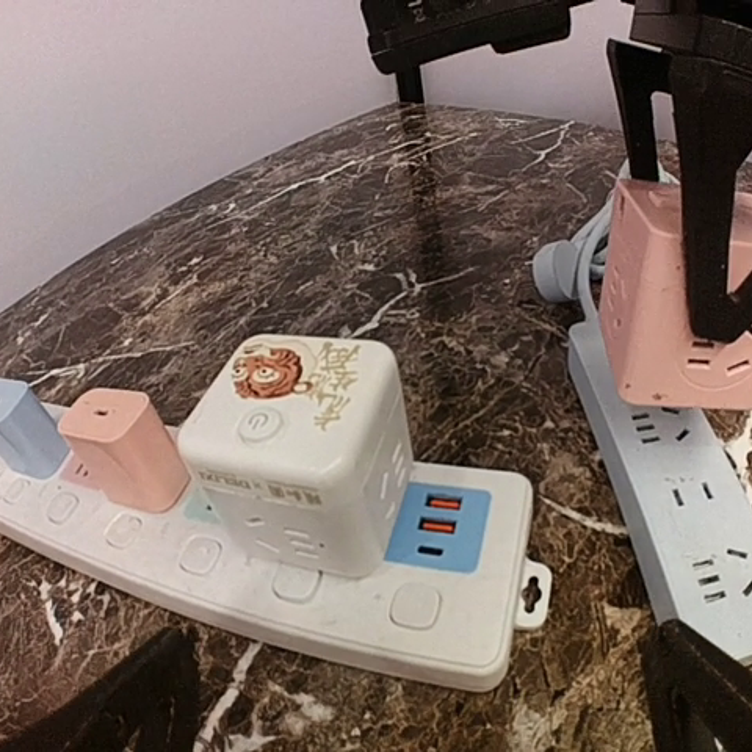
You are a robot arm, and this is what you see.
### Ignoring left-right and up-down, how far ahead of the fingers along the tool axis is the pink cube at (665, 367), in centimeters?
7.9 cm

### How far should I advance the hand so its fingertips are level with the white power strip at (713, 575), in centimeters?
5.1 cm

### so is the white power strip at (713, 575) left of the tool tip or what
No

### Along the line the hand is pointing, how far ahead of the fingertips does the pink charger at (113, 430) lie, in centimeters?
8.9 cm

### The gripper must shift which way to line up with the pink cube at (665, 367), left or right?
Right

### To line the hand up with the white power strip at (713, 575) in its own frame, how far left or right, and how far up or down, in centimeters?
Right 9.7 cm; down 3.6 cm

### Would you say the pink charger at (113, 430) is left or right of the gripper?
Left

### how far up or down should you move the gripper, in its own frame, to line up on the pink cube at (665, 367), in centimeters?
Up 2.8 cm

